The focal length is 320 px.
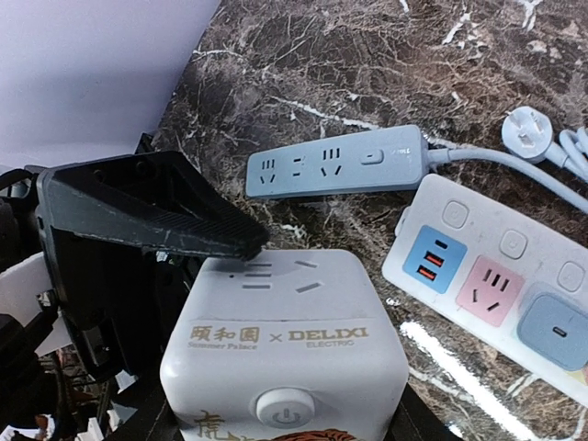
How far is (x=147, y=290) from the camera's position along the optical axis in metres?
0.143

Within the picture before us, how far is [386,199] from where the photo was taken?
9.43 inches

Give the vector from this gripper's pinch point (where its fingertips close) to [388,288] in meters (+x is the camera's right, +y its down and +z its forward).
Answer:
(0.079, -0.001, 0.138)

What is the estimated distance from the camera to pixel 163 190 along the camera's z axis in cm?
12.4

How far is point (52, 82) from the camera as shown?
40.2 centimetres

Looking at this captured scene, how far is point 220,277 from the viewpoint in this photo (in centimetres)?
9.0

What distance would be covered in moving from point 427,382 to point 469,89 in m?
0.223

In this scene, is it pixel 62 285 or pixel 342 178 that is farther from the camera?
pixel 342 178

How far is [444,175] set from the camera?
210 millimetres

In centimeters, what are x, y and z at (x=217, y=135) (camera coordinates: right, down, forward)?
(-9.0, -11.3, 39.9)

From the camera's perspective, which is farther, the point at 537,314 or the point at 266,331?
the point at 537,314

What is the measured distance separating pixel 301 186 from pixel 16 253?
0.709ft

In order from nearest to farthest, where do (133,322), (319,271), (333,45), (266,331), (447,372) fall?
(266,331) → (319,271) → (133,322) → (447,372) → (333,45)

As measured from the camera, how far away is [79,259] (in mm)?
109

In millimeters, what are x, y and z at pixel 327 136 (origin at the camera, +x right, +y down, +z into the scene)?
(39, -78, 282)

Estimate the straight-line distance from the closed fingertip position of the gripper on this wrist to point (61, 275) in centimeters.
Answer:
9.6

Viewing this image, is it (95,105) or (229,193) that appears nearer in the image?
(229,193)

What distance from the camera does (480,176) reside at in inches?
7.54

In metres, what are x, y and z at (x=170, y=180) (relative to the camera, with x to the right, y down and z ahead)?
(-0.048, -0.017, 0.124)

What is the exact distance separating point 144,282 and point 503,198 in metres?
0.225

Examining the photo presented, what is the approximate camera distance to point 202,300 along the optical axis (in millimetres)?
79

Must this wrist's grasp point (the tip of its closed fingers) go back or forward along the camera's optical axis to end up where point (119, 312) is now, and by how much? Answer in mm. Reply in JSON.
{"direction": "forward", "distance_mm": 37}

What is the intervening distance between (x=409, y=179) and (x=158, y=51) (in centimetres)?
49.1

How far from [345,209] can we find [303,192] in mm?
39

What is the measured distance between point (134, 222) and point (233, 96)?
1.119 feet

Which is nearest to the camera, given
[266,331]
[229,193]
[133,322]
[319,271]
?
[266,331]

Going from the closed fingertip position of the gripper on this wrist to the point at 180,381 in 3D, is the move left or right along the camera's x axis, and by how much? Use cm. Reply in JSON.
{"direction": "left", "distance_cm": 2.2}
